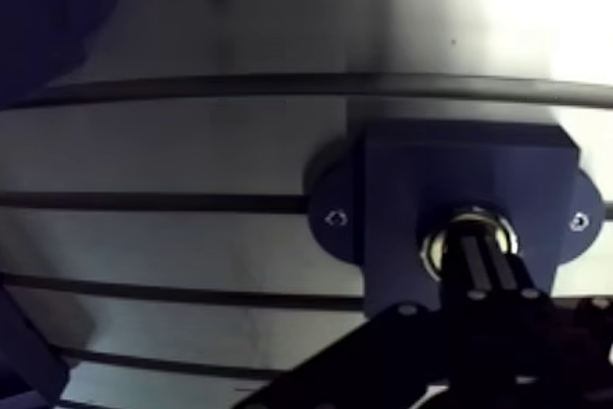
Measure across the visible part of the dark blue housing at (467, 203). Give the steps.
True size ≈ 11.3 cm
Endpoints: (310, 226), (594, 185)
Size in the image = √((594 - 310)² + (226 - 185)²) = 287 px
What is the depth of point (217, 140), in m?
0.199
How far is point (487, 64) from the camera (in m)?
0.184
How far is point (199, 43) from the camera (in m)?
0.181
